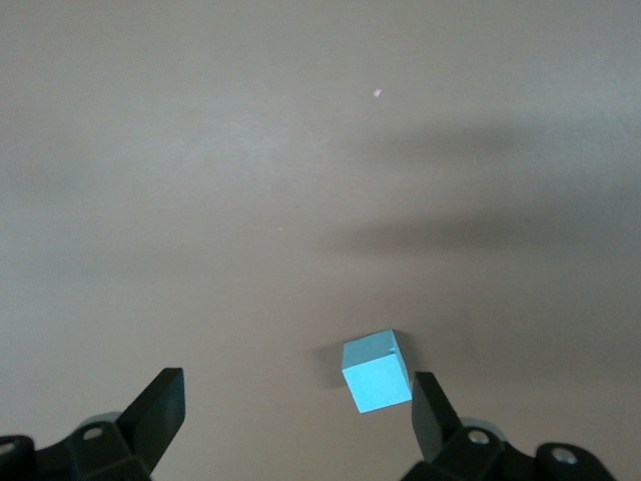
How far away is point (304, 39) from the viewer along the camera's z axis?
0.398m

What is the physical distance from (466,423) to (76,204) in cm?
50.2

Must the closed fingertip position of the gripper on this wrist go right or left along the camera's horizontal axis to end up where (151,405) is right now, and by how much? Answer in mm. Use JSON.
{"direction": "left", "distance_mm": 45}

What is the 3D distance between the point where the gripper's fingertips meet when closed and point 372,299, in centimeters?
30.5

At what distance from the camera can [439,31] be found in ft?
1.257

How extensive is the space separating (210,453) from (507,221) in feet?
1.631

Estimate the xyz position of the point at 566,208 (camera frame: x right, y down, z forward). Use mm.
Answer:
(260, -38, 413)

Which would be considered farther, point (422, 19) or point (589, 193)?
point (589, 193)

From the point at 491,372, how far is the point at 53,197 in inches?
22.63

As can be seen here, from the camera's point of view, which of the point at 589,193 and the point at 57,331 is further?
the point at 57,331

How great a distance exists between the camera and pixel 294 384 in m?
0.502

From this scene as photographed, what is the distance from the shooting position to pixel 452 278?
1.461ft

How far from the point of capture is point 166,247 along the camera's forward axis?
1.547ft

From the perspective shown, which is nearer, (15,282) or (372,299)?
(372,299)

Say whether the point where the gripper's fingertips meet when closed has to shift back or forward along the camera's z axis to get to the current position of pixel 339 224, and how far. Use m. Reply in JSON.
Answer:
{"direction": "forward", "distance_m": 0.279}

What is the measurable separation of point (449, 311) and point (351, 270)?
125 mm

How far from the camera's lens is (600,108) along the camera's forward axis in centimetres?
38.6

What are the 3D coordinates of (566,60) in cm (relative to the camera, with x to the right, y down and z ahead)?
(23.9, -18.1, 37.8)

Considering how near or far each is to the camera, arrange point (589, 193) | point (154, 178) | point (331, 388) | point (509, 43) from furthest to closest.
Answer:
point (331, 388) > point (154, 178) > point (589, 193) > point (509, 43)

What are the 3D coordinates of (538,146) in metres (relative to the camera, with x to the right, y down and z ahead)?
(0.223, -0.102, 0.401)

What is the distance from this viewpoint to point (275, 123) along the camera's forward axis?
422 mm

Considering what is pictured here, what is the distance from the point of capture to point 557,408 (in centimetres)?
47.3

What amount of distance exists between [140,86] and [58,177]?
154mm

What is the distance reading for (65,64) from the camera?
0.429 m

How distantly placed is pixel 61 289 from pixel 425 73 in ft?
1.684

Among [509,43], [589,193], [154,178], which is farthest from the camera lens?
[154,178]

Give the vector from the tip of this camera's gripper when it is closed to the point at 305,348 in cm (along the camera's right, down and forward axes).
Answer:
(-1.2, 6.8, 32.3)
